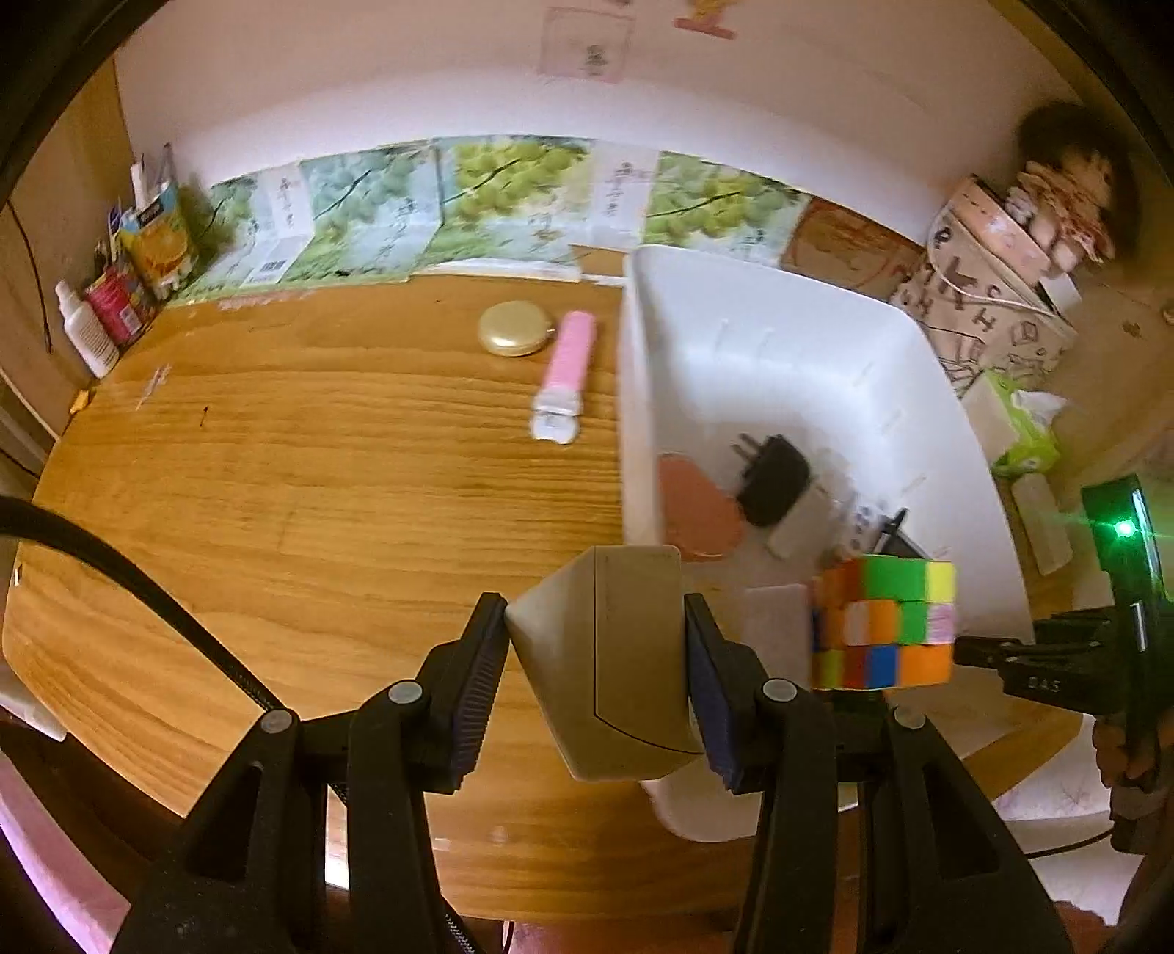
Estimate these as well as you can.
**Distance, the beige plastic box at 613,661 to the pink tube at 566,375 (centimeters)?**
21.5

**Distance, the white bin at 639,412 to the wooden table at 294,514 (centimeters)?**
21.6

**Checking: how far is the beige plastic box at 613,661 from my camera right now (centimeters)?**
9.9

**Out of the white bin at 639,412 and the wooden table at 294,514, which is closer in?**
white bin

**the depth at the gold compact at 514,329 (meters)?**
0.307

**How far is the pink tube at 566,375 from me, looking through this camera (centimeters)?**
28.1

